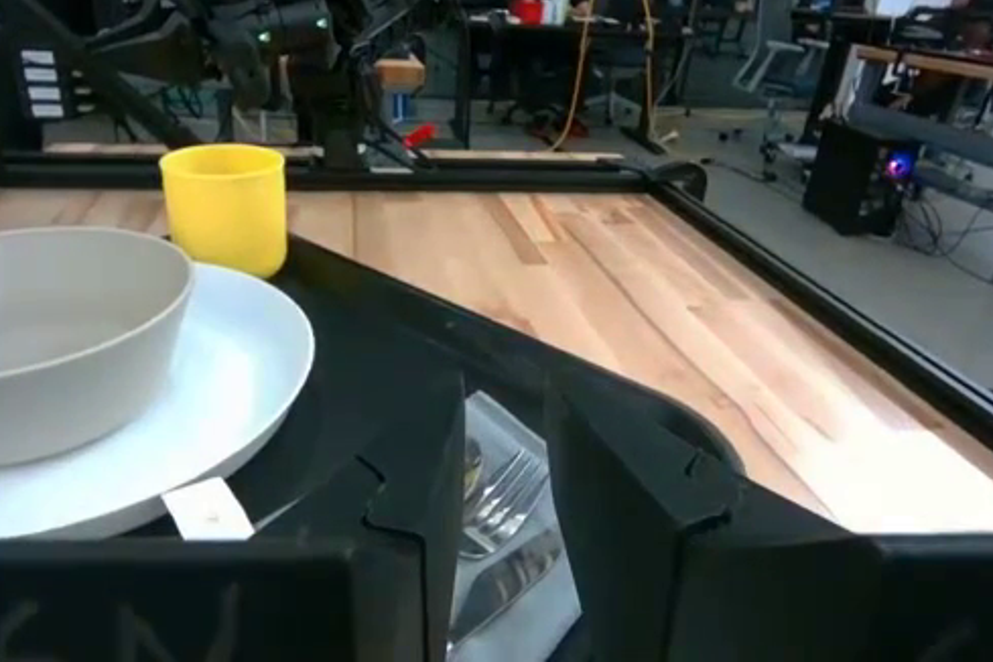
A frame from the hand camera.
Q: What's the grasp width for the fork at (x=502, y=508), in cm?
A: Maybe 2 cm.
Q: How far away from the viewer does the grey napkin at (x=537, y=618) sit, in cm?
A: The depth is 25 cm.
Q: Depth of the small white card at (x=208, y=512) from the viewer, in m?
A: Looks like 0.27 m.
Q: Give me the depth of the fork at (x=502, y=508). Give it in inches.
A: 12 in or so.
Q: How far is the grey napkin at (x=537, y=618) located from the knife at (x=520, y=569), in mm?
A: Looks like 23 mm.
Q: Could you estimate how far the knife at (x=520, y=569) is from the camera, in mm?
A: Maybe 267 mm.
